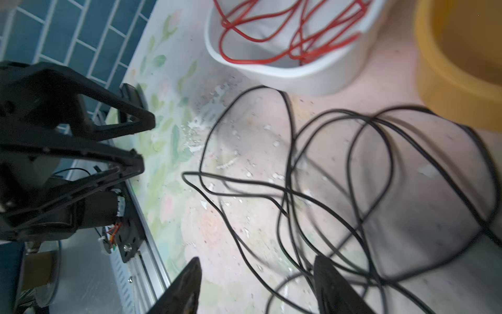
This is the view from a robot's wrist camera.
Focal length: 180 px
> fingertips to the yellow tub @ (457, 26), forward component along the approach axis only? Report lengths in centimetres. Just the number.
9.6
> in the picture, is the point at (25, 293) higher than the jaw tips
no
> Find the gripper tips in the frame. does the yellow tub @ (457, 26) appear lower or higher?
higher
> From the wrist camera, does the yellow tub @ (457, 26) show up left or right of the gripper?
right
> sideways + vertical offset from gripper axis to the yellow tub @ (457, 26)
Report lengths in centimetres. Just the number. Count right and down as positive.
[15.1, -11.4]
